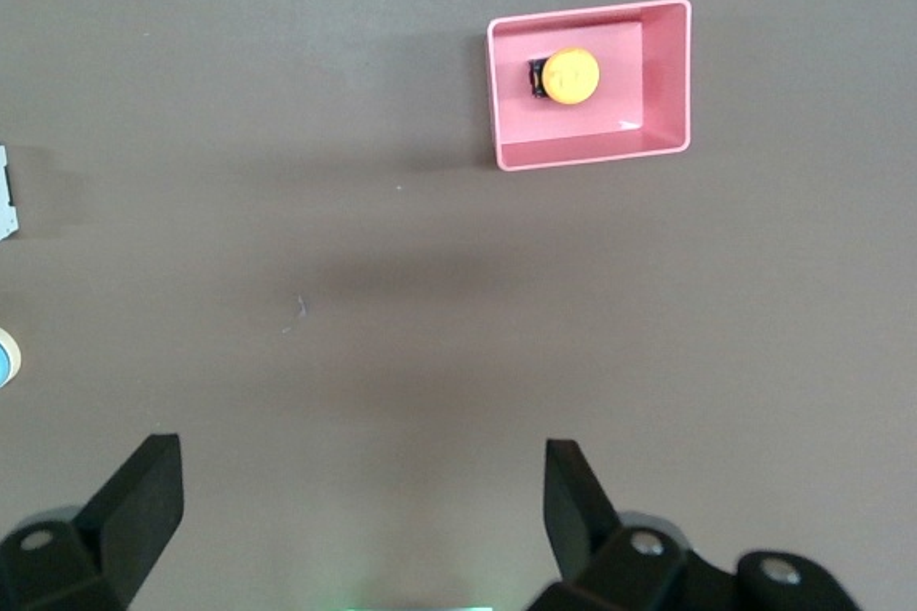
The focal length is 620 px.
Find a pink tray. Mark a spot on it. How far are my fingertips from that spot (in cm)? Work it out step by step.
Where the fingertips would meet: pixel (369, 455), depth ≈ 16.4 cm
Pink tray: pixel (635, 115), depth ≈ 52.0 cm
Forward = object depth − fingertip depth = 52.0 − 16.4 = 35.6 cm
Right of the fingertips ≈ 20.1 cm
Down from the fingertips ≈ -15.6 cm
Straight-line distance = √(forward² + right² + down²) = √(35.6² + 20.1² + (-15.6)²) = 43.8 cm
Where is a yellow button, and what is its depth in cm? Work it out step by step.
Pixel: (571, 74)
Opposite edges: (542, 76), (598, 76)
Span in pixels = 598 − 542 = 56 px
True span ≈ 3.9 cm
Depth = focal length × true span / span in pixels = 620 × 3.9 / 56 = 43.2 cm
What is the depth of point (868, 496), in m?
0.63
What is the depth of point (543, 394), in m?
0.59
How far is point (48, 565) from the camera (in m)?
0.10
